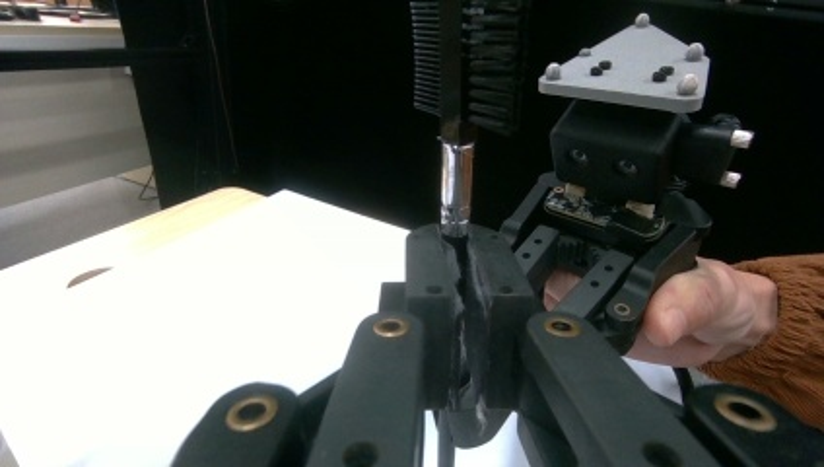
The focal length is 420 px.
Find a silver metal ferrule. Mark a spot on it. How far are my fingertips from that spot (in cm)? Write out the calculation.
Where the fingertips would meet: at (451, 257), depth: about 11.2 cm
Silver metal ferrule: at (455, 154), depth: about 9.1 cm
Forward = object depth - fingertip depth = 9.1 - 11.2 = -2.1 cm
Right of the fingertips: about -0.1 cm
Down from the fingertips: about -2.4 cm
Straight-line distance = sqrt(forward^2 + right^2 + down^2) = sqrt((-2.1)^2 + (-0.1)^2 + (-2.4)^2) = 3.2 cm
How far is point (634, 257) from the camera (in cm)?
15.8
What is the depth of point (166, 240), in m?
0.47
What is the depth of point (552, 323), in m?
0.07
